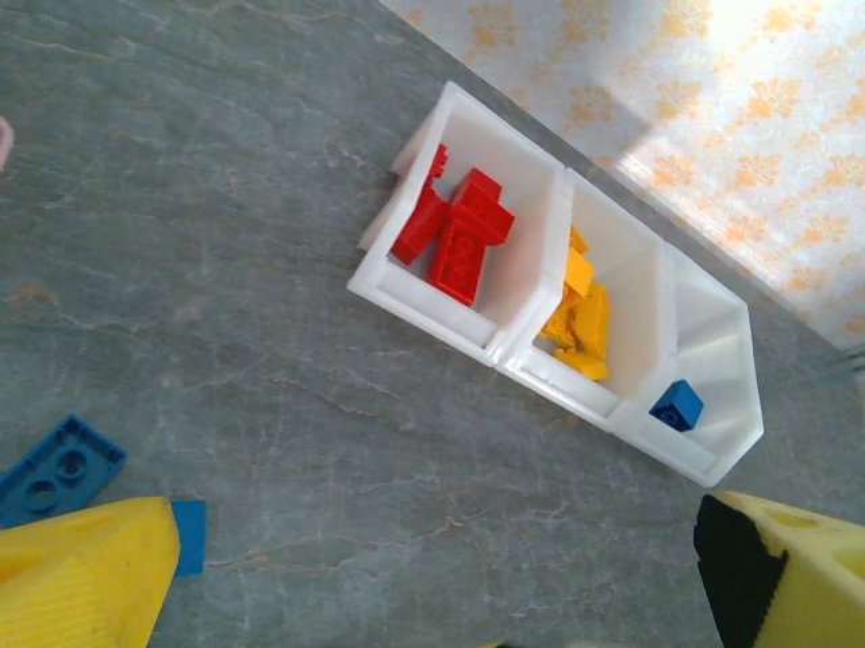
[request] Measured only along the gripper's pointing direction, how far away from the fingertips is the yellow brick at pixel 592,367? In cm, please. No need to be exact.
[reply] Roughly 30 centimetres.
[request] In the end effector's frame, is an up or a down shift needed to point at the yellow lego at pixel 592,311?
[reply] Down.
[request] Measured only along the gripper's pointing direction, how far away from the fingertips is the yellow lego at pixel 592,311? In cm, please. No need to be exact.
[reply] Roughly 34 centimetres.
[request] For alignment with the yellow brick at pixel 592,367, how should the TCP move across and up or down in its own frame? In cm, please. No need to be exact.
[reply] Right by 13 centimetres; down by 15 centimetres.
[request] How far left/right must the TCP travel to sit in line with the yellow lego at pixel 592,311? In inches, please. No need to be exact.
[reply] Right by 5 inches.
